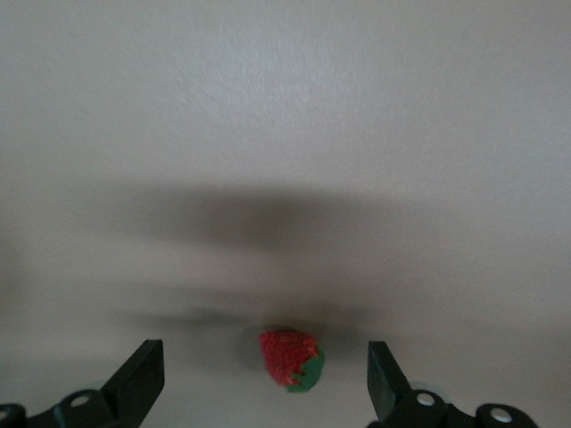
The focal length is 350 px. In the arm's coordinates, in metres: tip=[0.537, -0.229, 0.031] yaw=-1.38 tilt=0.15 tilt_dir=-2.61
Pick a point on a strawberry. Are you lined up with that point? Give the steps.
Strawberry: pixel (294, 357)
Spot straight below the gripper: (267, 311)
Offset right in the picture ~ 0.014 m
Offset up in the picture ~ -0.016 m
Picture right, in the arm's axes = (cos(yaw), sin(yaw)) = (cos(-1.38), sin(-1.38)) = (0.190, -0.982)
Picture up, in the arm's axes = (-sin(yaw), cos(yaw)) = (0.982, 0.190)
Move = offset right * picture right + offset up * picture up = 0.014 * (0.190, -0.982) + (-0.016) * (0.982, 0.190) = (-0.013, -0.017) m
Goal = tip + move = (0.537, -0.229) + (-0.013, -0.017) = (0.524, -0.246) m
Distance to move = sqrt((-0.013)**2 + (-0.017)**2) = 0.021 m
Lined up (within 0.02 m)? 0.021 >= 0.02, so no
